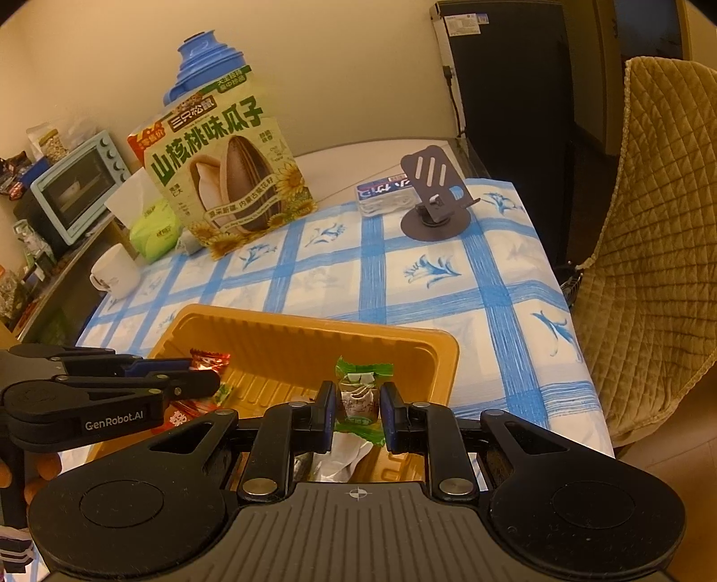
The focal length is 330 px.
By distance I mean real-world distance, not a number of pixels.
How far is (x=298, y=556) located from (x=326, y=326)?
0.201 meters

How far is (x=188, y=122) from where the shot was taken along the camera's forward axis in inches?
14.02

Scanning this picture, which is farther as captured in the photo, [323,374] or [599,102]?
[599,102]

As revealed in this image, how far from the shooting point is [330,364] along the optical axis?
25.4cm

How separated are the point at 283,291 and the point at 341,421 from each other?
278mm

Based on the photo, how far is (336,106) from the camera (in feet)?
3.109

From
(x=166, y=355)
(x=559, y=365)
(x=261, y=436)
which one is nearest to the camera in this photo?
(x=261, y=436)

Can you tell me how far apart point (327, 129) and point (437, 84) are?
1.297 ft

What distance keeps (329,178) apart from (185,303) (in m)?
0.336

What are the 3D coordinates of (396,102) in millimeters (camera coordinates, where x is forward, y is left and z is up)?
(928, -124, 666)

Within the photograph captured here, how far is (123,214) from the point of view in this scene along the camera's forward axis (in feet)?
1.809

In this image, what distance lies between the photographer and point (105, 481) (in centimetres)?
4.7

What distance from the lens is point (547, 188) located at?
29.46 inches

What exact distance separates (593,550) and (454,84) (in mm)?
870

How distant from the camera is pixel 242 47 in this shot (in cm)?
78.9

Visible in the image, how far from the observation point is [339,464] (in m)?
0.207

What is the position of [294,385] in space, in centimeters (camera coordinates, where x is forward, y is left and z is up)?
(29.1, 5.6, -6.8)

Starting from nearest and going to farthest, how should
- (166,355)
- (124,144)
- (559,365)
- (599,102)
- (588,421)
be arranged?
(588,421) < (559,365) < (166,355) < (124,144) < (599,102)

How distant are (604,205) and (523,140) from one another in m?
1.242

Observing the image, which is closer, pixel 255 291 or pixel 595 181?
pixel 255 291

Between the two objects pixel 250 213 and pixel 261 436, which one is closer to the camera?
pixel 261 436

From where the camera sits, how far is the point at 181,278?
0.505 metres

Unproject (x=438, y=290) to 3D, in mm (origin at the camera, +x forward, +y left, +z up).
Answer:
(320, -79, 18)
